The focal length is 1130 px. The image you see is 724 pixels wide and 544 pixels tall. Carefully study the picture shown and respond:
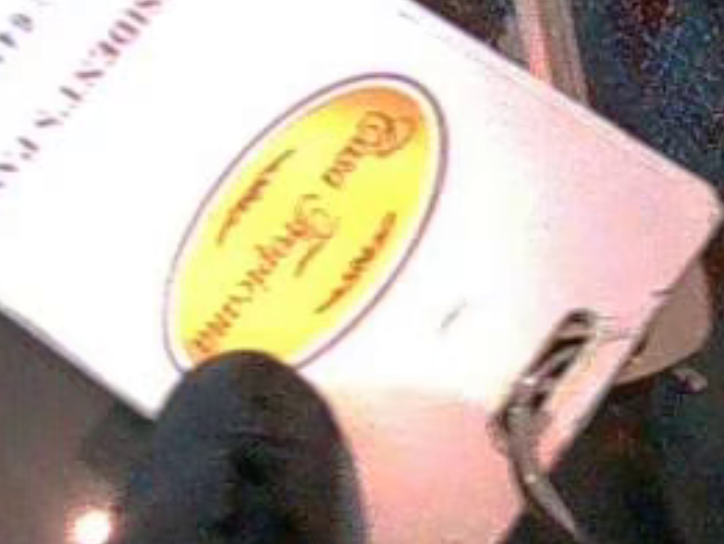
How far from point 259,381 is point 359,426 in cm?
1.5

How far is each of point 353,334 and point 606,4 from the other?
50 millimetres

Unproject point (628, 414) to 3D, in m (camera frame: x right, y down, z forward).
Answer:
(0.027, 0.014, 0.111)

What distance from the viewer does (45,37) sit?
130 millimetres

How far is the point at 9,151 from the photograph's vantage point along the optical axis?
0.415ft

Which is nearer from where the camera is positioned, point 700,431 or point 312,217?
point 700,431

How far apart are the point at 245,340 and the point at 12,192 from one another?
1.26 inches

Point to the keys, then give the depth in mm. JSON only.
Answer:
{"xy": [672, 331], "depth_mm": 112}

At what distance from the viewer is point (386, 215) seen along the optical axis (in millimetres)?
119

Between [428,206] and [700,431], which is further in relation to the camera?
[428,206]

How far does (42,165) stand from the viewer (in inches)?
4.94

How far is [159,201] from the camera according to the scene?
0.123 m

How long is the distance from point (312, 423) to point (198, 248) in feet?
0.096

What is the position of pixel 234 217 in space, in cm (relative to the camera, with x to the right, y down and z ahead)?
(-1.4, -0.6, 12.1)

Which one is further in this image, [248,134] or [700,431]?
[248,134]

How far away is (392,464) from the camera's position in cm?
11.0

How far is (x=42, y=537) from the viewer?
110 millimetres

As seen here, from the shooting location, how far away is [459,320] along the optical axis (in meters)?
0.114
